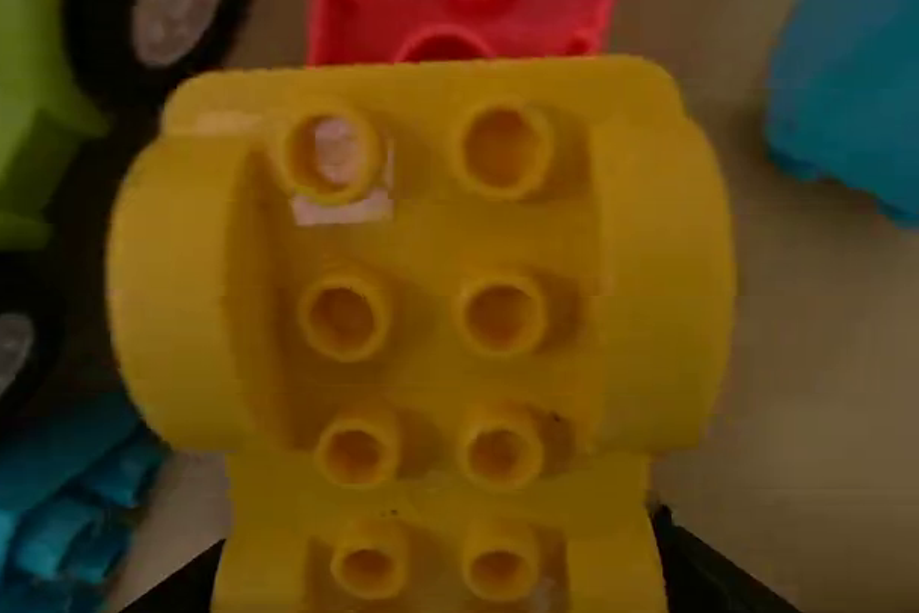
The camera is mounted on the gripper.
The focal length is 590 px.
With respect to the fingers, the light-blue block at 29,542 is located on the left.
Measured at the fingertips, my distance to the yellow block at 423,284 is 2.1 in.
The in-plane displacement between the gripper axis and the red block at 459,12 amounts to 0.0 in right and 3.1 in up.
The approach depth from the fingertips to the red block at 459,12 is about 0.2 in.
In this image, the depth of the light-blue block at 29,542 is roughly 2.9 in.
